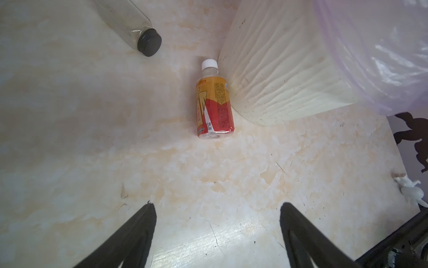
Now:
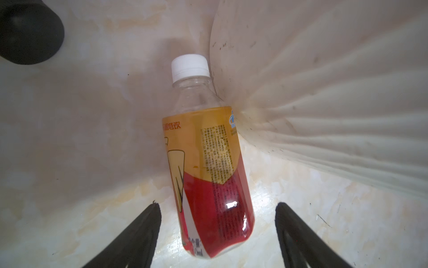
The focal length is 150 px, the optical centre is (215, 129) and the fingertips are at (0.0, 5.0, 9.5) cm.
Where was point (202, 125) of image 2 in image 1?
[215, 81]
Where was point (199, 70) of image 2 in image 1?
[213, 65]
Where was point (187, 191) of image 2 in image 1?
[207, 105]
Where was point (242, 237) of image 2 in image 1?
[228, 128]
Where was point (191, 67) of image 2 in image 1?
[209, 63]
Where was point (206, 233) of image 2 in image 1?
[213, 120]
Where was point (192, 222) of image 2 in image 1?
[208, 116]
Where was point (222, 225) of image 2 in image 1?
[220, 120]
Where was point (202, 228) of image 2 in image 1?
[212, 118]
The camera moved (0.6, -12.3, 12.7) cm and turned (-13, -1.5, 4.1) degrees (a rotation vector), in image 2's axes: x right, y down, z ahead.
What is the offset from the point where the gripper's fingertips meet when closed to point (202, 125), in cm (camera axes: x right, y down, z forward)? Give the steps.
Match in image 1: (215, 81)
Lens distortion: small, but non-square pixels can throw off triangulation
Depth ~ 9.8 cm
Right of the camera = (x - centre x) * depth / focal length = (202 - 215) * 9.8 / 150 = -0.8 cm
Down from the camera = (y - centre y) * depth / focal length = (125 - 129) * 9.8 / 150 = -0.3 cm
From the fingertips = (right, down, depth) - fingertips = (-0.8, -0.3, 9.8) - (0.0, 5.0, 9.5) = (-0.8, -5.3, 0.3) cm
Between the fingers? no
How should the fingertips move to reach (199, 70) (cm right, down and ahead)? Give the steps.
Match in image 1: (213, 65)
Lens distortion: small, but non-square pixels can throw off triangulation
Depth ~ 11.1 cm
Right of the camera ~ -1.2 cm
Down from the camera ~ -4.1 cm
From the fingertips = (right, down, depth) - fingertips = (-1.2, -4.1, 11.1) - (0.0, 5.0, 9.5) = (-1.2, -9.1, 1.6) cm
Between the fingers? no
